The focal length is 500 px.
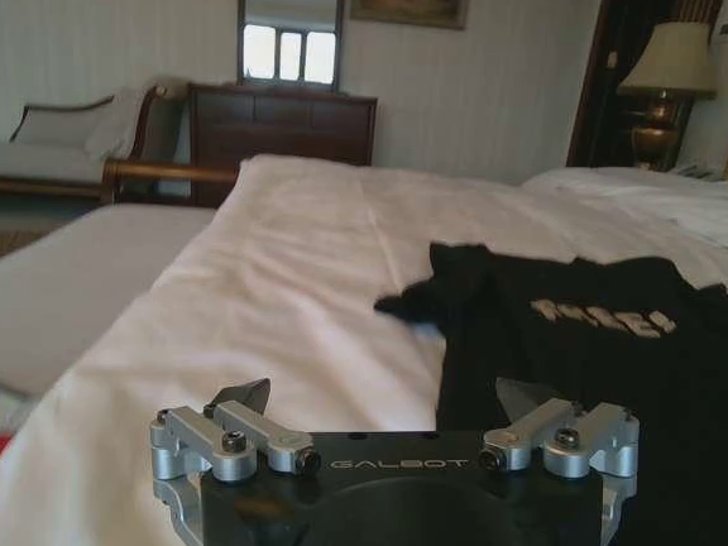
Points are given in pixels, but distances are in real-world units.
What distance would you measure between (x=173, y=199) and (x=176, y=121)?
0.559 metres

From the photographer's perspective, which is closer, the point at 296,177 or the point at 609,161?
the point at 296,177

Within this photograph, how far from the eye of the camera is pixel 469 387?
15.65 inches

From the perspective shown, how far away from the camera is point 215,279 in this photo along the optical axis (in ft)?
1.888

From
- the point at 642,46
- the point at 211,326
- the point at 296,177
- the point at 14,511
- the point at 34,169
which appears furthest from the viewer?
the point at 642,46

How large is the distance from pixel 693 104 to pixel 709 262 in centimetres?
219.3

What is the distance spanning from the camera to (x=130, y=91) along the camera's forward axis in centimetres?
310.8

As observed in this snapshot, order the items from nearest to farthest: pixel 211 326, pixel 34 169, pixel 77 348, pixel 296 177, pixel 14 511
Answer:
1. pixel 14 511
2. pixel 211 326
3. pixel 77 348
4. pixel 296 177
5. pixel 34 169

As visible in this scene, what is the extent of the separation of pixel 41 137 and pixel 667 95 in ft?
12.351

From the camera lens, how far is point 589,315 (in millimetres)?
589

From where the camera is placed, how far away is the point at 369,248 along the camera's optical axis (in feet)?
2.423

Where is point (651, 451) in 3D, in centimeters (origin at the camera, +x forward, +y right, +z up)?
(34.0, 19.6, -12.2)

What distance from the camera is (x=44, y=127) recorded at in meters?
3.297

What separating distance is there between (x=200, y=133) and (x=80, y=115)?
929 mm

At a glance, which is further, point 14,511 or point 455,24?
point 455,24

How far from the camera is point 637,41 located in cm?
338.3

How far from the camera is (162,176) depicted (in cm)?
172.1

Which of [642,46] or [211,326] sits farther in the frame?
[642,46]

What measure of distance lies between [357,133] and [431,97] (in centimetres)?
79.2

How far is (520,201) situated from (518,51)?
278.4 centimetres

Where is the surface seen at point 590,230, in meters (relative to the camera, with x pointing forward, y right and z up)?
(1.019, 0.463, 0.086)

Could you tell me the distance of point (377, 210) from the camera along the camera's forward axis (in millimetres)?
992

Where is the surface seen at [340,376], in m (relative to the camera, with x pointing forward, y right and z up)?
(0.417, -0.020, -0.086)
